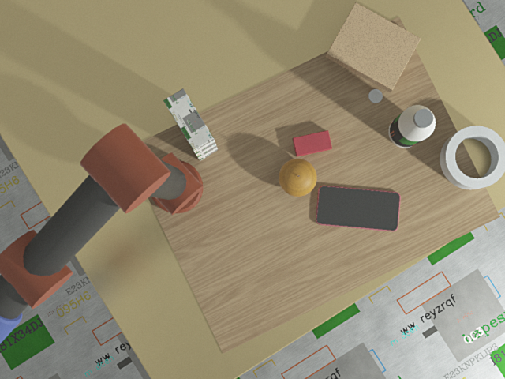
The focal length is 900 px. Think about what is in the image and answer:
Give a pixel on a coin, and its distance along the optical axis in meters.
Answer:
(375, 95), 1.621 meters

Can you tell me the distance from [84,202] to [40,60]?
0.649 m

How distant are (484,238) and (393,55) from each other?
35.34 inches

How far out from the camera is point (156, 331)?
5.247ft

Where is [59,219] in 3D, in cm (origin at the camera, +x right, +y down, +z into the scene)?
(-23.4, 3.7, 109.4)

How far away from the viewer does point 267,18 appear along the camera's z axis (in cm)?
163.3

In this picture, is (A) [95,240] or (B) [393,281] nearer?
(A) [95,240]

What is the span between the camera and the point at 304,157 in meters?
1.616

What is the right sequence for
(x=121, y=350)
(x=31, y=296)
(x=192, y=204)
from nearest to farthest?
(x=31, y=296) → (x=192, y=204) → (x=121, y=350)

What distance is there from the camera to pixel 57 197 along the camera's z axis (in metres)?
1.613

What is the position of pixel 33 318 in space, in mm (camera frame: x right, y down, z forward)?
(-565, 333, 2323)

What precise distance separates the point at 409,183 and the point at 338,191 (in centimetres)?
13.1

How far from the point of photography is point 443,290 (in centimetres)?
233.0

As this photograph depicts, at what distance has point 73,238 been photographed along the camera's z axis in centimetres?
109.6

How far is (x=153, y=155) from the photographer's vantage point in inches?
40.78

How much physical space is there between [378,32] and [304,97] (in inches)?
6.79

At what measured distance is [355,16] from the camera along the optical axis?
160.0 centimetres

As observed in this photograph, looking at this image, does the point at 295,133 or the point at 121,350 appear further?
the point at 121,350

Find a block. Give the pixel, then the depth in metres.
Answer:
[312, 143], 1.599 metres
